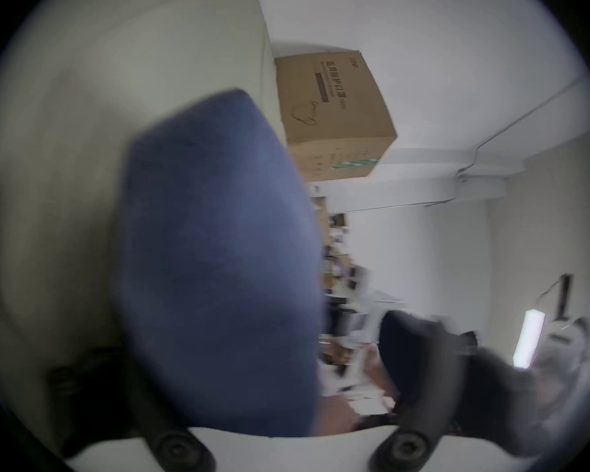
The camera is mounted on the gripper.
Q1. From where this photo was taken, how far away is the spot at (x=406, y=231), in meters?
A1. It's about 3.499 meters away.

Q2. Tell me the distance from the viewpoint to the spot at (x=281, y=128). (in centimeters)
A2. Approximately 61.6 centimeters.

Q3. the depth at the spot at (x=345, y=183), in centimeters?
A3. I'd estimate 321.7 centimeters.

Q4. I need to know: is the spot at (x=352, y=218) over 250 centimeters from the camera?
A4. yes

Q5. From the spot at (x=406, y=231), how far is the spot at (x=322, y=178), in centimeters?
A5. ~318.2 centimeters

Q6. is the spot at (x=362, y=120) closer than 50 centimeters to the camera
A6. no

